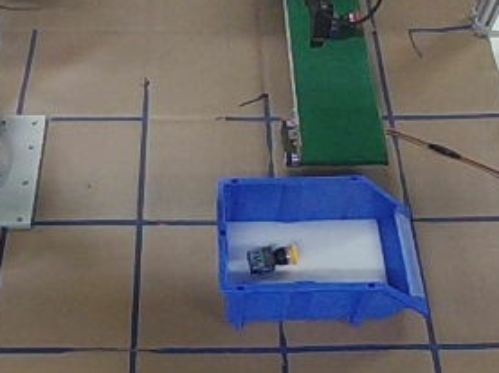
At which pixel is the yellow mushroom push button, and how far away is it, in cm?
(262, 260), 107.9 cm
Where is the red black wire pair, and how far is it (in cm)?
(440, 150), 124.9 cm
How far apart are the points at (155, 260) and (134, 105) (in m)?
0.351
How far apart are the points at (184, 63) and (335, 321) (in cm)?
63.0
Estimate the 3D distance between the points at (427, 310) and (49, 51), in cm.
91.4
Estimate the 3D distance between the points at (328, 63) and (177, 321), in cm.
58.0
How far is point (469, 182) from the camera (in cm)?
121.4
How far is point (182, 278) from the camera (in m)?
1.127
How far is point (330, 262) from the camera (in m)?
1.101
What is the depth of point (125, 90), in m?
1.332
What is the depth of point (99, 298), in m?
1.109
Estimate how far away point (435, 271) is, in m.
1.125
